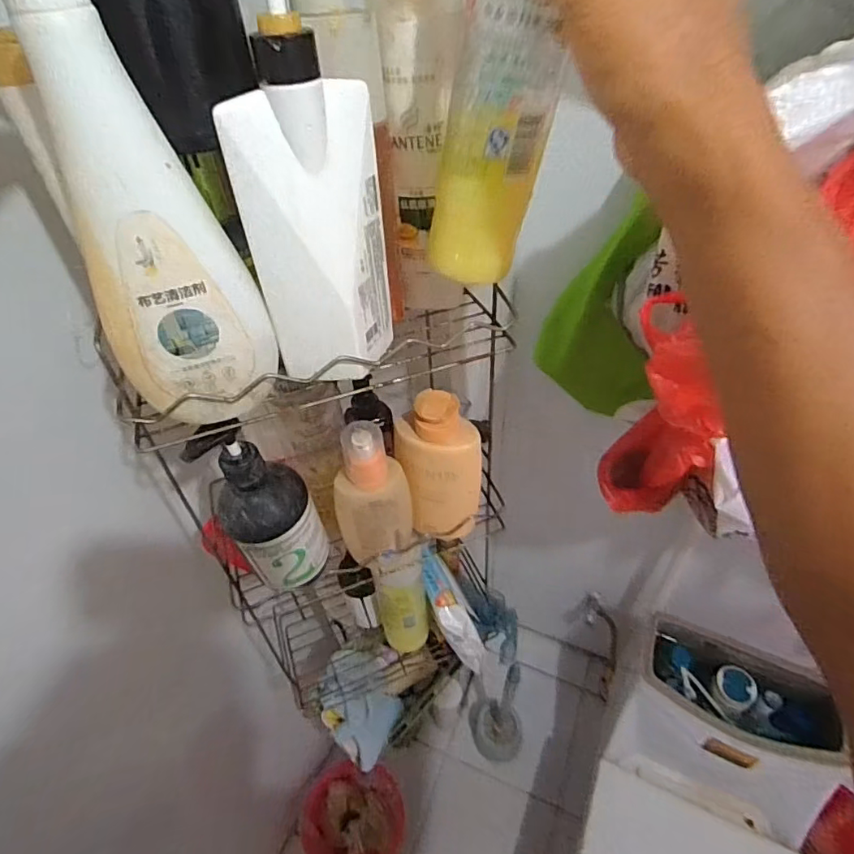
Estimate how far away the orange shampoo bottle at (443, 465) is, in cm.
46.9
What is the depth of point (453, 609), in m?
0.608
